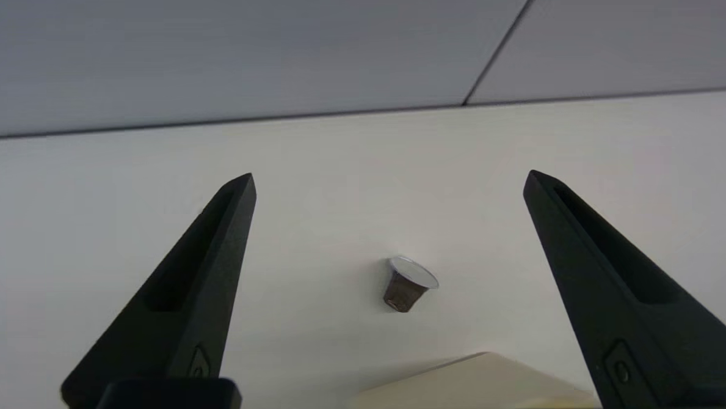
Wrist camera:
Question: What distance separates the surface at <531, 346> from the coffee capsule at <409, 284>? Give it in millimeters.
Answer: 103

